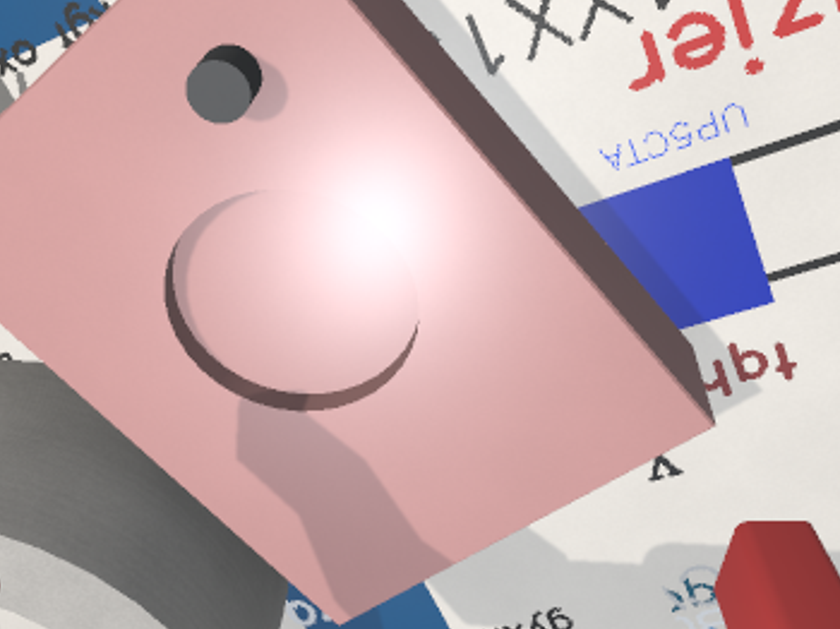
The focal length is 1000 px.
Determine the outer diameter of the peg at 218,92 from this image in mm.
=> 10 millimetres
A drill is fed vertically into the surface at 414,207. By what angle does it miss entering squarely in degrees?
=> 0°
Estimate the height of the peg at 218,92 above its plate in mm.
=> 8 millimetres
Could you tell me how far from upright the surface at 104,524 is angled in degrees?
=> 0°
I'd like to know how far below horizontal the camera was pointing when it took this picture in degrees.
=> 58°
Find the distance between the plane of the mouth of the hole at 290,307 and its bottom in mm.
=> 5 millimetres
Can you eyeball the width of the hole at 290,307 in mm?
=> 45 millimetres
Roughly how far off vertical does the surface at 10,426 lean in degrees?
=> 0°
